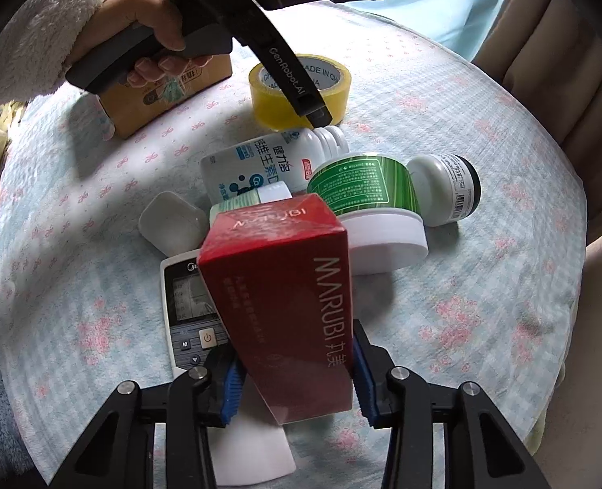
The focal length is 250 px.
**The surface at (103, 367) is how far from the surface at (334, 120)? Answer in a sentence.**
Measured in 3D, the distance from the surface at (334, 120) to the surface at (103, 367) is 11.0 inches.

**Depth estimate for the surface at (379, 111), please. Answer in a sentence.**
The range from the camera to the surface at (379, 111) is 9.4 inches.

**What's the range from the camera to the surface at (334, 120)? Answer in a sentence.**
The surface at (334, 120) lies at roughly 8.3 inches from the camera.

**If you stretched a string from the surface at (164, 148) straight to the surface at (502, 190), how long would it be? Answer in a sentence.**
distance from the surface at (164, 148) to the surface at (502, 190) is roughly 14.2 inches

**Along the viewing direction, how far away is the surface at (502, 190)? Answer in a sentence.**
Looking through the camera, the surface at (502, 190) is about 8.0 inches away.

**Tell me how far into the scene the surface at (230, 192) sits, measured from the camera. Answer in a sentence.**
The distance between the camera and the surface at (230, 192) comes out to 6.1 inches.

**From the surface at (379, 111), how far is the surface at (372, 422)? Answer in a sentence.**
distance from the surface at (379, 111) to the surface at (372, 422) is roughly 10.9 inches

